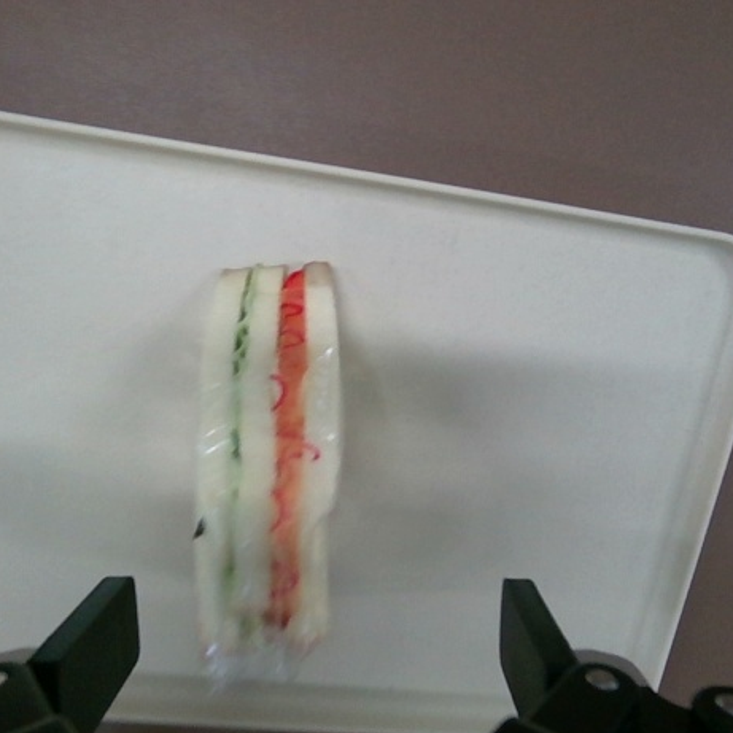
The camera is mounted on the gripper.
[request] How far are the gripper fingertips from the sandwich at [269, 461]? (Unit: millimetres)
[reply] 46 millimetres.
